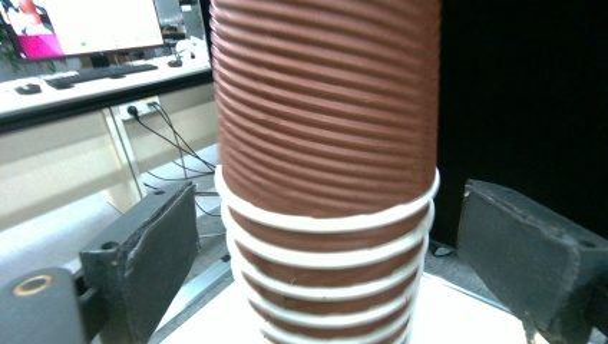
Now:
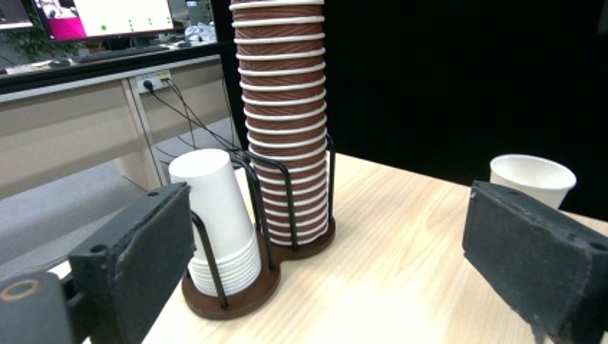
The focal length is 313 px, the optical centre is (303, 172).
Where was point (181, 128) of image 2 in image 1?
[170, 155]
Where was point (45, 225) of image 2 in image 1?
[15, 266]
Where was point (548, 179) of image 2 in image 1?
out of view
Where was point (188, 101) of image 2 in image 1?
[178, 126]
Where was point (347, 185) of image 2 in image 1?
hidden
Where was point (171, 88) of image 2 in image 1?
[158, 113]
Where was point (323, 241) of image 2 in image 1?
out of view
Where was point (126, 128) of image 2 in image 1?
[108, 158]
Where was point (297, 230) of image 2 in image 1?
out of view
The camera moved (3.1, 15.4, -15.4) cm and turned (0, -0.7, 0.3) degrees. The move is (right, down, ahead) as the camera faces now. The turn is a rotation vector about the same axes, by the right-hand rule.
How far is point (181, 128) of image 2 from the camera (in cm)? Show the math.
Match in image 1: (170, 155)
Lens distortion: small
Corrected for the turn = (170, 155) rotated by (0, 0.7, -0.3) degrees = (174, 156)
Shift in y = 156 - 128 = 28 px
Pixels from centre = 156 - 172 = -16 px
Depth = (focal length * move down - pixels from centre * move ahead) / shift = (313 * 15.4 - (-16) * (-15.4)) / 28 = (4820.2 - 246.4) / 28 = 4573.8 / 28 = 163.3 cm
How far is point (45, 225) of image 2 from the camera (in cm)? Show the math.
Match in image 1: (15, 266)
Lens distortion: small
Corrected for the turn = (15, 266) rotated by (0, 0.7, -0.3) degrees = (22, 266)
Shift in y = 266 - 225 = 41 px
Pixels from centre = 266 - 172 = 94 px
Depth = (focal length * move down - pixels from centre * move ahead) / shift = (313 * 15.4 - 94 * (-15.4)) / 41 = (4820.2 - (-1447.6)) / 41 = 6267.8 / 41 = 152.9 cm
